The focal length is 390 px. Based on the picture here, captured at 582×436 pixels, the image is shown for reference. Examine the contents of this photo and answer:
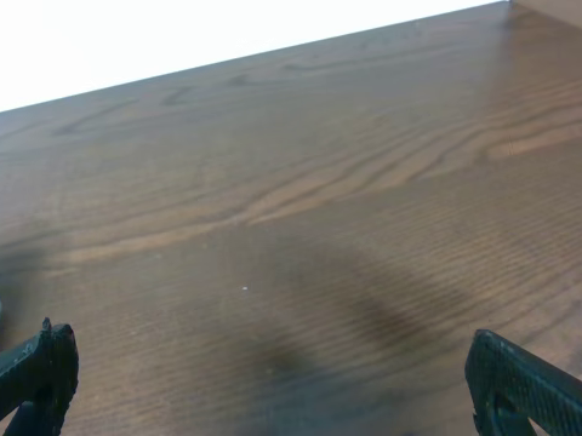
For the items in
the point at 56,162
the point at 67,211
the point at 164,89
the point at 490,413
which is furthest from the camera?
the point at 164,89

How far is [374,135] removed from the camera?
0.40 metres

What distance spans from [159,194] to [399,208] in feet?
0.71

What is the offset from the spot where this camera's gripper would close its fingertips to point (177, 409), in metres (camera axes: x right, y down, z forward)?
(-0.060, 0.076, 0.128)

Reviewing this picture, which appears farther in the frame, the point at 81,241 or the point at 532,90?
the point at 532,90

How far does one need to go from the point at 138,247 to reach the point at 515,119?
0.38 metres

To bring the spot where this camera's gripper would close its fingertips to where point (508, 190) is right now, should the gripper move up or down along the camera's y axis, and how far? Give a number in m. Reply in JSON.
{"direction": "up", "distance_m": 0.057}

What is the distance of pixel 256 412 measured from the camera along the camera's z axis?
21.9 centimetres

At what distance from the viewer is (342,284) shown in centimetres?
27.5

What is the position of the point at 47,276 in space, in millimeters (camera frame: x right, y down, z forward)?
(-193, 47, 302)

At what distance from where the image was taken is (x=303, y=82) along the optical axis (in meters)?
0.50

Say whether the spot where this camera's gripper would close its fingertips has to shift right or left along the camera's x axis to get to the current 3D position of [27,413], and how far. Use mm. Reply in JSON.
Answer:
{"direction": "left", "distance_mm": 46}

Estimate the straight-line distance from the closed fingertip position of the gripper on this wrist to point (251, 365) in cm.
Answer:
15.5

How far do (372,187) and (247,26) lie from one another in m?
0.34

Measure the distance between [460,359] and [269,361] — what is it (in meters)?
0.11

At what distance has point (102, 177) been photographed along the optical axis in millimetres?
390

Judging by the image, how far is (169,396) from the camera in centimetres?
22.9

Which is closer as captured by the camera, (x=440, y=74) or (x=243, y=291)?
(x=243, y=291)

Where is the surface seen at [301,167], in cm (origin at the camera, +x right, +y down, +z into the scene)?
(0.9, -4.7, 37.2)

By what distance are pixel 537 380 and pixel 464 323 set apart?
0.603ft

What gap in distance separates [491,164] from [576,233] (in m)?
0.09

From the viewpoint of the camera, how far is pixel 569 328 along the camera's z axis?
240 mm

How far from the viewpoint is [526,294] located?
0.846ft

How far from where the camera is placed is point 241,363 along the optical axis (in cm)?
24.0

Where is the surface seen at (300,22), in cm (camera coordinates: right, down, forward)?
(1.3, -28.2, 56.4)

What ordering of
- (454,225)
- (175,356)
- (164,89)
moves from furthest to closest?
(164,89) → (454,225) → (175,356)

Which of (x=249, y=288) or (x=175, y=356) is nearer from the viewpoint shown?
(x=175, y=356)
